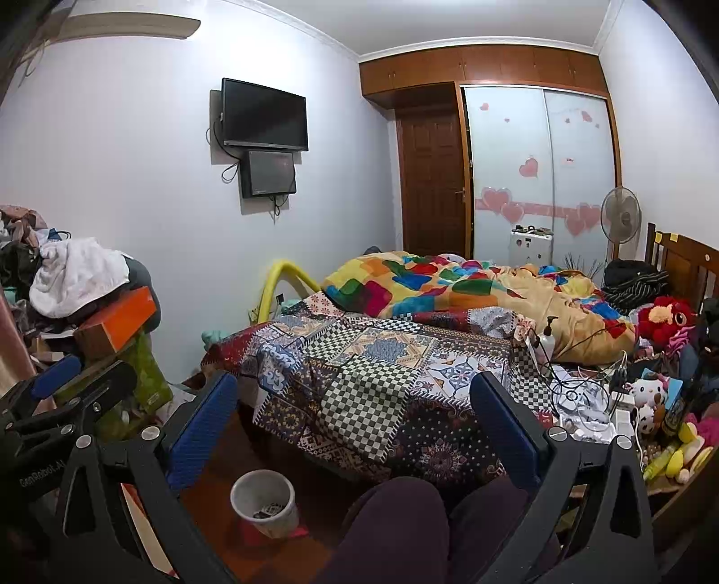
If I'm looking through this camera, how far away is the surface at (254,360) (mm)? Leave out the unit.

745

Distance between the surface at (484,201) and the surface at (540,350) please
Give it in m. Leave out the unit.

1.908

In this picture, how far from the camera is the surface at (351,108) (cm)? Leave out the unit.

222.7

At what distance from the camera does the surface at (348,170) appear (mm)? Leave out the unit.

2337

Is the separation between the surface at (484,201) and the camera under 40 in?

no

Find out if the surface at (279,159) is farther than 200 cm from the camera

no

